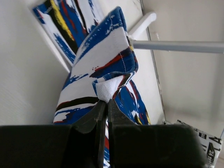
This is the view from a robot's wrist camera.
Depth estimate for the trousers at pixel 104,59, please. (in cm) Reply in plain English.

16.9 cm from the camera.

Depth estimate for the point at 119,115, please. (in cm) Reply in plain English.

9.3 cm from the camera.

Depth estimate for the point at 217,80, please. (in cm) Reply in plain English.

52.1 cm from the camera.

Depth estimate for the point at 213,36, please. (in cm) Reply in plain English.

42.4 cm from the camera.

Depth estimate for the point at 27,21, please. (in cm) Reply in plain English.

22.9 cm from the camera.

